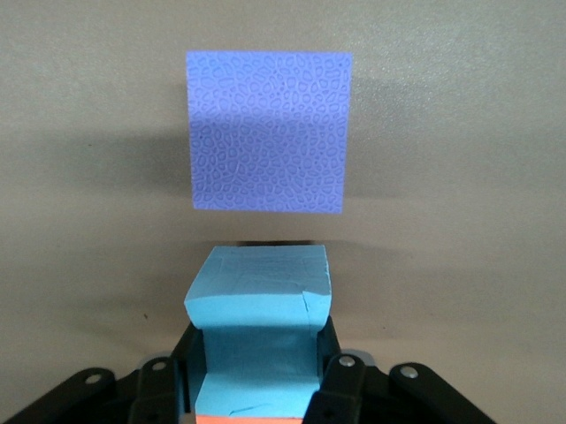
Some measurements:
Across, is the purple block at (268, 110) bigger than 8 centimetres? no
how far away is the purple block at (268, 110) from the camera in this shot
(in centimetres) 12.1 centimetres
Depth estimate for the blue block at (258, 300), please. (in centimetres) 13.4 centimetres
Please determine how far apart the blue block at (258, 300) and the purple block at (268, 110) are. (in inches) 2.8 inches
